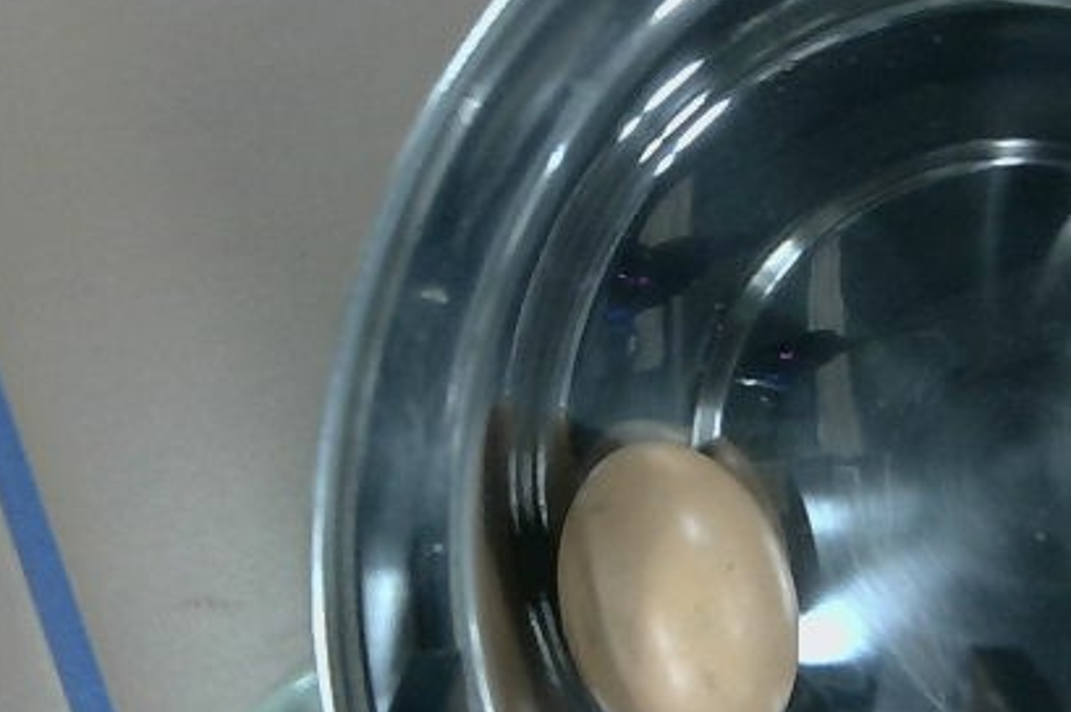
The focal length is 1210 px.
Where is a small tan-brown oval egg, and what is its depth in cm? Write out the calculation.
Pixel: (676, 598)
Endpoints: (561, 605), (794, 605)
Apparent size = 794 - 561 = 233 px
True size ≈ 4.3 cm
Depth = focal length · true size / apparent size = 1210 · 4.3 / 233 = 22.3 cm
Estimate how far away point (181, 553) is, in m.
0.293
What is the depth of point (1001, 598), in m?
0.248
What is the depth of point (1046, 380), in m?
0.249
